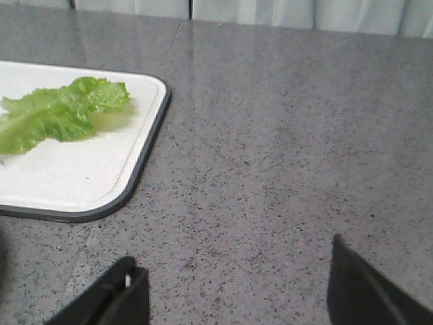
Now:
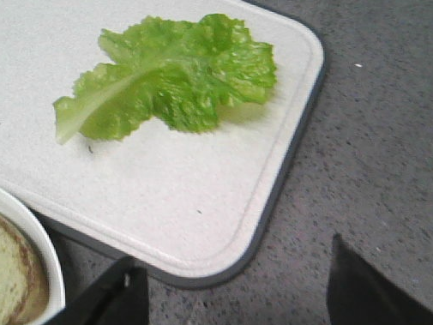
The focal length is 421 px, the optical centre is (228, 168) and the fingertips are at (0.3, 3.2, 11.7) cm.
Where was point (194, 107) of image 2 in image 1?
[76, 126]
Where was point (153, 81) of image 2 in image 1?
[44, 117]
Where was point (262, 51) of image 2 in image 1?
[118, 85]
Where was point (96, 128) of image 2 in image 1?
[5, 147]
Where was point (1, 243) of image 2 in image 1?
out of view
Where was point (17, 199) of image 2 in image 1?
out of view
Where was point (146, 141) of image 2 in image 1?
[43, 151]
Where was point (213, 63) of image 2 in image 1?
[85, 98]
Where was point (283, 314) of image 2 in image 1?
[156, 220]
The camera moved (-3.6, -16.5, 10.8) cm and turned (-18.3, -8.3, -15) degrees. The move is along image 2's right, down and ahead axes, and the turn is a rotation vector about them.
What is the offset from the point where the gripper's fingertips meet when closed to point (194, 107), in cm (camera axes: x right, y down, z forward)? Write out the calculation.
In image 1: (76, 126)
Lens distortion: small
With the camera's turn undone = (76, 126) rotated by (18.3, 8.3, 15) degrees = (165, -47)
Disparity in y = -47 - 107 = -154 px
Pixels from centre = -47 - 168 = -215 px
Depth = (focal length * move down - pixels from centre * move ahead) / disparity = (421 * (-16.5) - (-215) * 10.8) / (-154) = (-6946.5 - (-2322)) / (-154) = -4624.5 / (-154) = 30.0 cm
Right of the camera = (x - centre x) * depth / focal length = (194 - 228) * 30.0 / 421 = -2.4 cm
Down from the camera = (y - centre y) * depth / focal length = (107 - 168) * 30.0 / 421 = -4.3 cm
From the fingertips = (right, down, depth) - fingertips = (-2.4, -4.3, 30.0) - (0.3, 3.2, 11.7) = (-2.7, -7.5, 18.3) cm
Would the fingertips close on that exact spot? no
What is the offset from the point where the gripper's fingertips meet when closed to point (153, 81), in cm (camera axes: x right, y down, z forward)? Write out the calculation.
In image 1: (44, 117)
Lens distortion: small
With the camera's turn undone = (44, 117) rotated by (18.3, 8.3, 15) degrees = (135, -65)
Disparity in y = -65 - 81 = -146 px
Pixels from centre = -65 - 168 = -233 px
Depth = (focal length * move down - pixels from centre * move ahead) / disparity = (421 * (-16.5) - (-233) * 10.8) / (-146) = (-6946.5 - (-2516.4)) / (-146) = -4430.1 / (-146) = 30.3 cm
Right of the camera = (x - centre x) * depth / focal length = (153 - 228) * 30.3 / 421 = -5.4 cm
Down from the camera = (y - centre y) * depth / focal length = (81 - 168) * 30.3 / 421 = -6.3 cm
From the fingertips = (right, down, depth) - fingertips = (-5.4, -6.3, 30.3) - (0.3, 3.2, 11.7) = (-5.7, -9.5, 18.6) cm
Would the fingertips close on that exact spot? no
